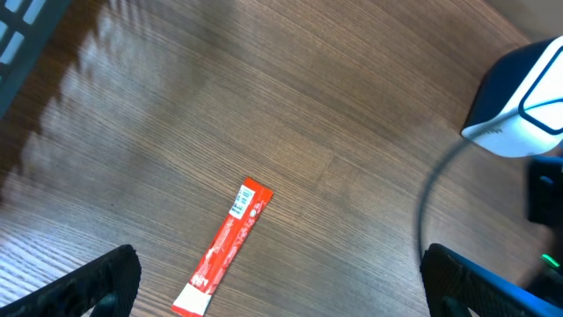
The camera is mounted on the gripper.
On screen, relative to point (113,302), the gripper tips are higher.
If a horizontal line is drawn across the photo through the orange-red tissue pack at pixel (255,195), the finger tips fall below it.
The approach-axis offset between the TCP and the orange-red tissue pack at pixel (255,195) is 19 cm.
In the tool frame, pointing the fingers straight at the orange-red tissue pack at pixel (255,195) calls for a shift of 3 cm left and 10 cm down.
